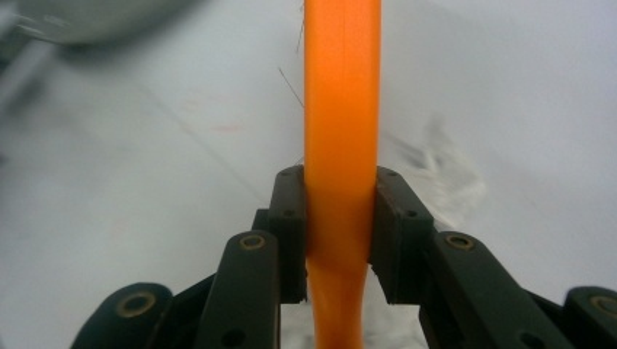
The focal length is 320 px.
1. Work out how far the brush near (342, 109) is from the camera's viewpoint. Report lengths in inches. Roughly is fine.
about 3 in
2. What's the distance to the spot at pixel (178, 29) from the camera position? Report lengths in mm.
about 245 mm
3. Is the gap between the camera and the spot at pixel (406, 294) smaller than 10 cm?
yes
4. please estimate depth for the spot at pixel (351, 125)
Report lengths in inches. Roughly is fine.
about 3 in
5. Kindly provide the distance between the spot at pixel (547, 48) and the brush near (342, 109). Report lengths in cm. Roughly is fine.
about 15 cm
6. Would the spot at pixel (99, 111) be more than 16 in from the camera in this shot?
no
